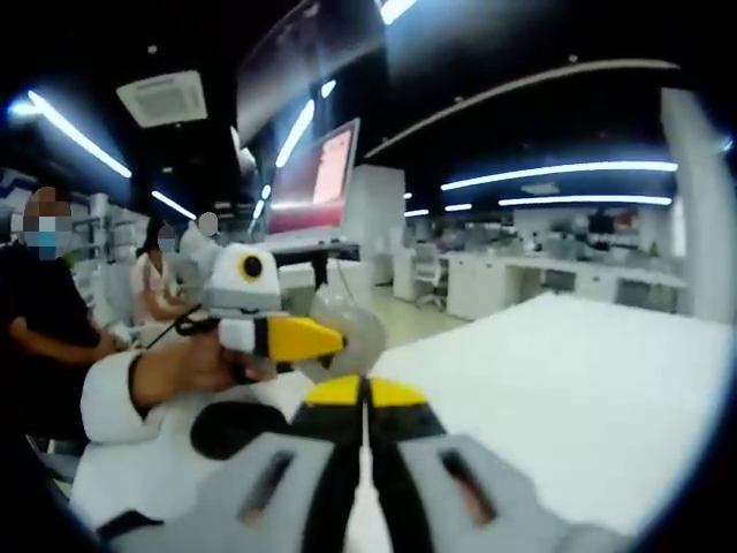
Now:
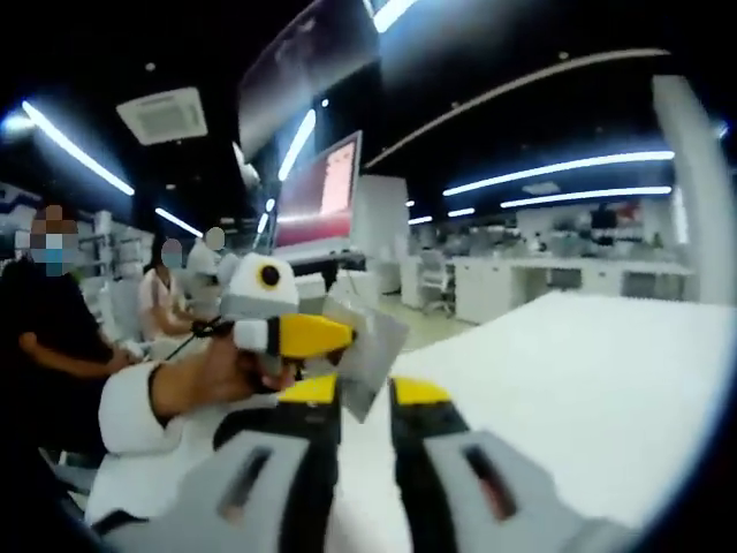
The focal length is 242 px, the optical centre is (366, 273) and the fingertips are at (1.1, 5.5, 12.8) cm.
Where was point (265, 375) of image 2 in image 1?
[249, 367]
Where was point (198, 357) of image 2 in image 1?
[181, 346]
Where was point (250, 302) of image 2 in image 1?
[232, 295]
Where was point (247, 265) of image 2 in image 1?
[229, 256]
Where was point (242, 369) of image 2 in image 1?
[225, 360]
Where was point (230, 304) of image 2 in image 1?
[212, 298]
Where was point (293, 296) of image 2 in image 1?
[276, 288]
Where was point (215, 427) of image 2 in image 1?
[195, 417]
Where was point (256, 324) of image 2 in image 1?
[242, 324]
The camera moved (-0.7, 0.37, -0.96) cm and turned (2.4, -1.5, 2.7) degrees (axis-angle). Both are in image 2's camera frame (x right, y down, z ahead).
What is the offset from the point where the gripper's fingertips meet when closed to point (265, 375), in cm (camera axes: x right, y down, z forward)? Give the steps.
In image 1: (249, 367)
Lens distortion: too large to triangulate
Estimated depth ≈ 21.2 cm
Right of the camera ≈ -10.1 cm
Down from the camera ≈ 10.2 cm
From the fingertips = (right, down, depth) - fingertips = (-10.1, 10.2, 21.2) - (1.1, 5.5, 12.8) = (-11.2, 4.7, 8.4) cm
Between the fingers? no
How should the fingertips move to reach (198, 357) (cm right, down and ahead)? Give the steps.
In image 1: (181, 346)
Lens distortion: too large to triangulate
Estimated depth ≈ 21.1 cm
Right of the camera ≈ -18.8 cm
Down from the camera ≈ 9.5 cm
From the fingertips = (right, down, depth) - fingertips = (-18.8, 9.5, 21.1) - (1.1, 5.5, 12.8) = (-19.9, 4.0, 8.3) cm
Between the fingers? no
